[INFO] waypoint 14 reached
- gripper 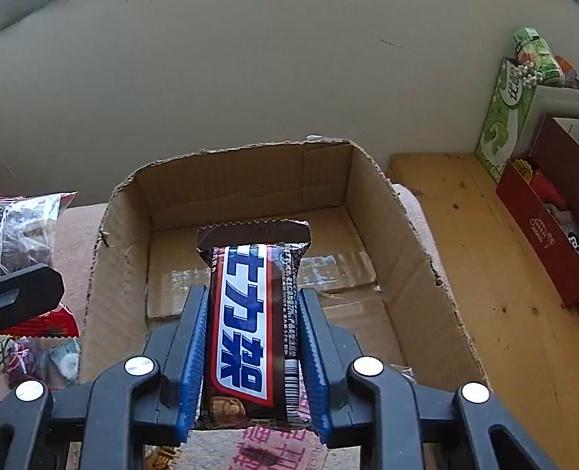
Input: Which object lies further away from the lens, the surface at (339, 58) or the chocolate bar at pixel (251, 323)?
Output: the surface at (339, 58)
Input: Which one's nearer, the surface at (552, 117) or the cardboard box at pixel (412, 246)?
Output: the cardboard box at pixel (412, 246)
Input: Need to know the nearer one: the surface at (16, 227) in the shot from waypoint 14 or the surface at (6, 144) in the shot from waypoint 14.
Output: the surface at (16, 227) in the shot from waypoint 14
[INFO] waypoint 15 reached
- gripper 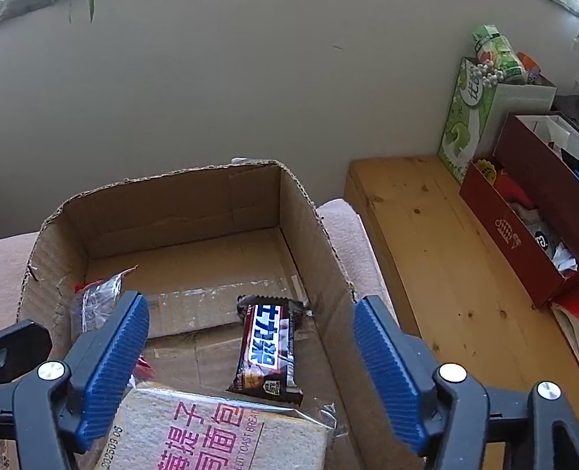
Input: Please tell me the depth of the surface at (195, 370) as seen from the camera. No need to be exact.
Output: 20 cm
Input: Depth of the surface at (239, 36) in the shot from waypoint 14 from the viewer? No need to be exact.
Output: 53 cm
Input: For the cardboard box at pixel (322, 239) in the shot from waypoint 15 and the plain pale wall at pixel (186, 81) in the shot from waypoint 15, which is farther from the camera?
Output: the plain pale wall
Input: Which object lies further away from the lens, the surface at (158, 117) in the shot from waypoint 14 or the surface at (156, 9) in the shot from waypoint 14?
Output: the surface at (158, 117) in the shot from waypoint 14
